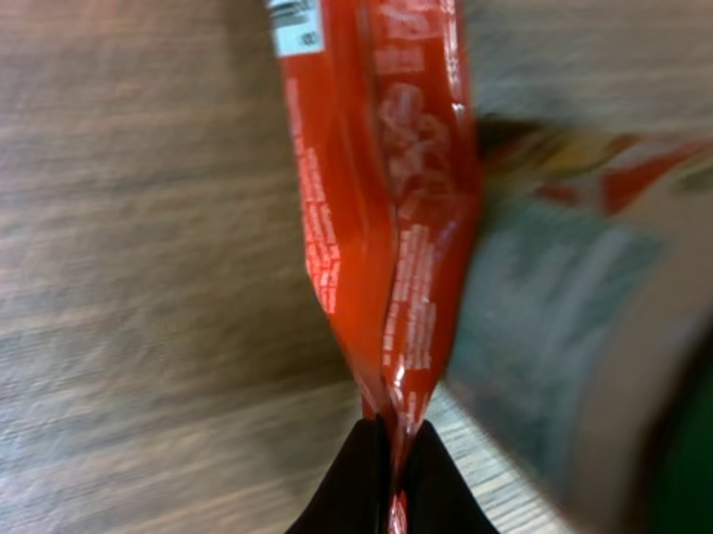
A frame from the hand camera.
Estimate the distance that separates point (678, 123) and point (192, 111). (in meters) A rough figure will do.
0.11
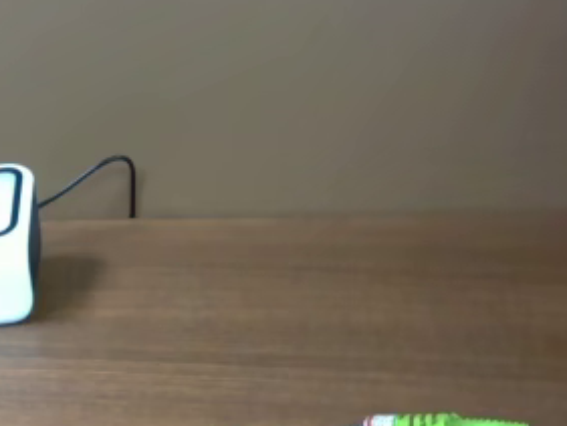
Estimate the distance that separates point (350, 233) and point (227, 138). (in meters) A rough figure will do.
0.14
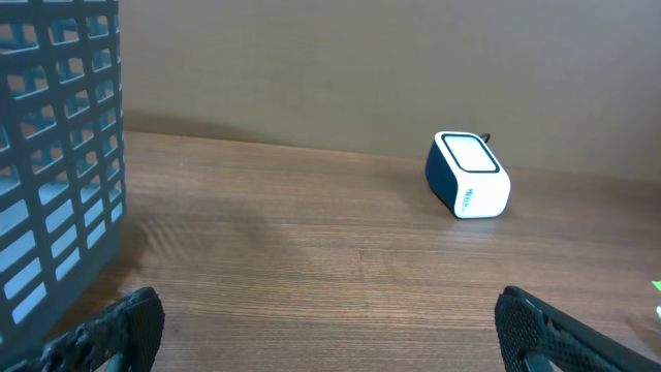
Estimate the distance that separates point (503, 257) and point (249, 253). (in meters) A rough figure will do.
0.31
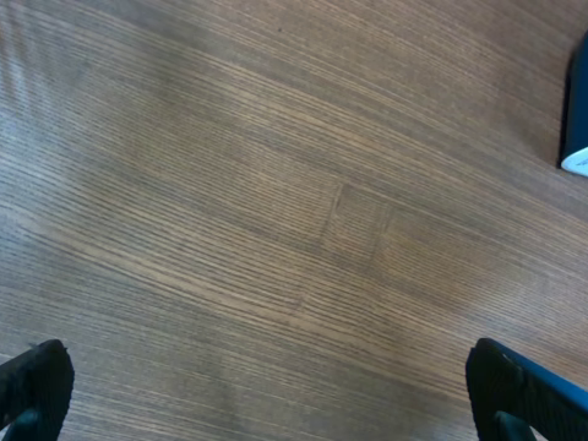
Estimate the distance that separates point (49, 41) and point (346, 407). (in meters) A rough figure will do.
0.27
